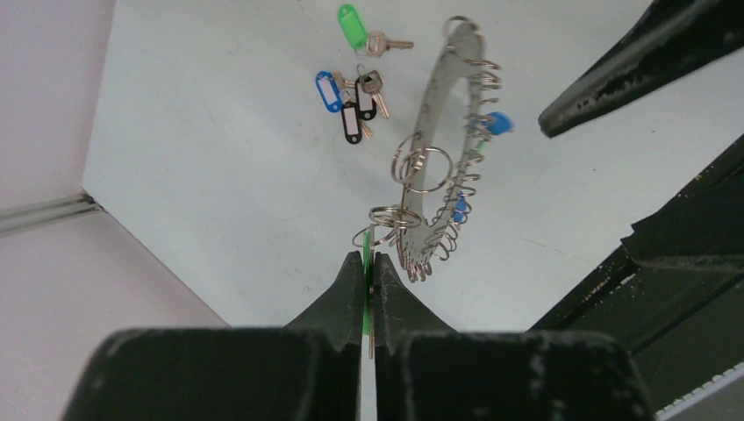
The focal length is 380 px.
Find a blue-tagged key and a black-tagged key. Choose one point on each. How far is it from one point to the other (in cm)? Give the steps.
Blue-tagged key: pixel (328, 89), depth ≈ 43.6 cm
Black-tagged key: pixel (351, 124), depth ≈ 43.6 cm
Gap across the image ≈ 4.8 cm
Depth gap = 43.6 − 43.6 = 0.0 cm
Straight-line distance = √(gap across the image² + depth gap²) = √(4.8² + 0.0²) = 4.8 cm
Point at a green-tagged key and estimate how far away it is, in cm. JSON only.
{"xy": [353, 25], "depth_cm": 40.7}
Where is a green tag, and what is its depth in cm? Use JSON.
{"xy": [366, 288], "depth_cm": 10.6}
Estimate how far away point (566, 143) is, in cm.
35.8
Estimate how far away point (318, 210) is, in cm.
49.1
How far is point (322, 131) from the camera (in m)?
0.458
